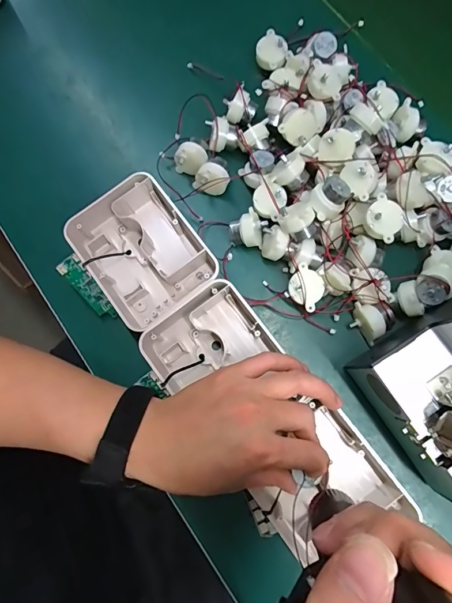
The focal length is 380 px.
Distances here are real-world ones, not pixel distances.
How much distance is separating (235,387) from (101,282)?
0.536 feet

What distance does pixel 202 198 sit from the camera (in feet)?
1.34

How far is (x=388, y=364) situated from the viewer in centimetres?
27.7

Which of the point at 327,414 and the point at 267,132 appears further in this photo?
the point at 267,132

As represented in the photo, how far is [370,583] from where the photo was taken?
0.12 meters

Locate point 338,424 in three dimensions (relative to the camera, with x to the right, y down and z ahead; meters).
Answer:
(0.099, 0.108, 0.335)

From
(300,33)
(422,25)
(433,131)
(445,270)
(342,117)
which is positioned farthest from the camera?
(433,131)

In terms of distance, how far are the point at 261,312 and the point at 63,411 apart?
0.19m

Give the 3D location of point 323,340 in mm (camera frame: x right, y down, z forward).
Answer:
(93, 37, 362)

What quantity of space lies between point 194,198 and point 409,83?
104.3 centimetres

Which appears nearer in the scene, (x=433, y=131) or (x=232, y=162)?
(x=232, y=162)

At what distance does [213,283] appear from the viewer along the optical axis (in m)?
0.33

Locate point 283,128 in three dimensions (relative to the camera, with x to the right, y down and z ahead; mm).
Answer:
(54, -163, 357)

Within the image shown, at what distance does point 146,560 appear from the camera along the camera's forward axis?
422 millimetres

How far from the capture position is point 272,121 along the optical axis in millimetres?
378

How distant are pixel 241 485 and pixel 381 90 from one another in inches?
15.10

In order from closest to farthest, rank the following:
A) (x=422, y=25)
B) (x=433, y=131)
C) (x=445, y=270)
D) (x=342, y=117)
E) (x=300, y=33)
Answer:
(x=445, y=270)
(x=342, y=117)
(x=300, y=33)
(x=422, y=25)
(x=433, y=131)

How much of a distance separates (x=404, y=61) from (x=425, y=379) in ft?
3.77

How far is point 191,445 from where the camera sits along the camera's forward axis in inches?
10.13

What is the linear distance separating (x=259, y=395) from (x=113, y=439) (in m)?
0.10

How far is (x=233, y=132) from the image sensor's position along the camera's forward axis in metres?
0.38

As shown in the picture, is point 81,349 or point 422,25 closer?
point 81,349

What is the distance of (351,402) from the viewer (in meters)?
0.35
